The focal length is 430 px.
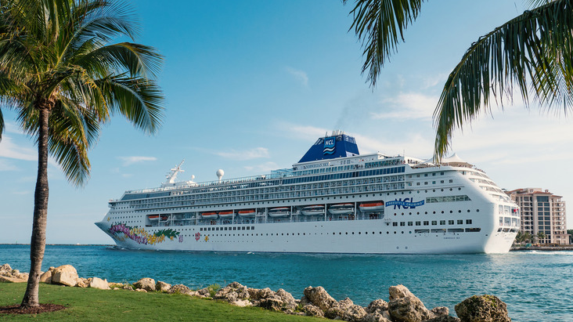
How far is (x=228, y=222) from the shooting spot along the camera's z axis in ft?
163

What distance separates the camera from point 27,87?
6780 millimetres

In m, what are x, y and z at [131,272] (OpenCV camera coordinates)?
(-9.04, 6.50, 25.41)

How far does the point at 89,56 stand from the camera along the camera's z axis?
725cm

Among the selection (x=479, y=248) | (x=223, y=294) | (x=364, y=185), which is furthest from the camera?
(x=364, y=185)

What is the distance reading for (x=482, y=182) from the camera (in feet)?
119

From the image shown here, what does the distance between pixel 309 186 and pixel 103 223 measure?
104ft

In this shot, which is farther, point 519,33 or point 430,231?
point 430,231

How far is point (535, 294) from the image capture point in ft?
52.4

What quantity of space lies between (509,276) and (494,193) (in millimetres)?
16626

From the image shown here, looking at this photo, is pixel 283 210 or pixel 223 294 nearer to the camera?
pixel 223 294

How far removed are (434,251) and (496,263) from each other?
693 centimetres

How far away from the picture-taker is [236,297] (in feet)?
32.2

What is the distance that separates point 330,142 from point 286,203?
9271mm

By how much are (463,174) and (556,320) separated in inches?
1014

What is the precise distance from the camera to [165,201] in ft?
183

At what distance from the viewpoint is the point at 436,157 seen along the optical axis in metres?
3.49

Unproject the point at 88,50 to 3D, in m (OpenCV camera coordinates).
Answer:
(-3.50, -1.95, 7.64)

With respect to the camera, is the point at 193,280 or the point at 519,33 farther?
the point at 193,280

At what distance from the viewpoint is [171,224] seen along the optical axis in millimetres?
54552

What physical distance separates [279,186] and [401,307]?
38496 mm

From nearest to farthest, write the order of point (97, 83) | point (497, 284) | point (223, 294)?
point (97, 83)
point (223, 294)
point (497, 284)

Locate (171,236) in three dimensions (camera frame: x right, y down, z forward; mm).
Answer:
(-13932, 9233, 52708)
